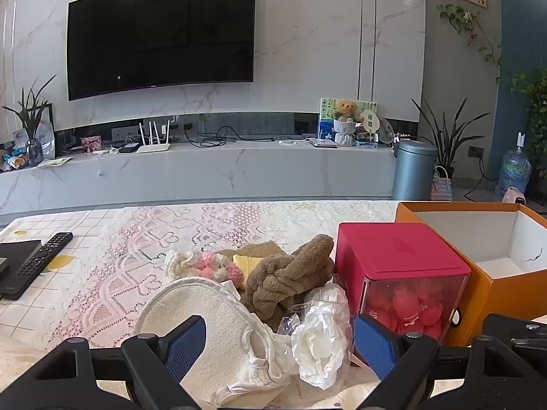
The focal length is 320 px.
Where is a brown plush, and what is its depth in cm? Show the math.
Location: (291, 273)
Edge pixels: (273, 255), (307, 292)
Apparent size = √((307 − 273)² + (292 − 255)²) = 50 px
Real size ≈ 5.0 cm
Distance = focal length × real size ÷ apparent size = 320 × 5.0 ÷ 50 = 32.0 cm
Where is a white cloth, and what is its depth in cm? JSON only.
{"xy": [218, 327], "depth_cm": 29.3}
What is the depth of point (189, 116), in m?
1.910
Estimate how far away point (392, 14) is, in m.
1.678
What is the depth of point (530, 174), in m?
2.026
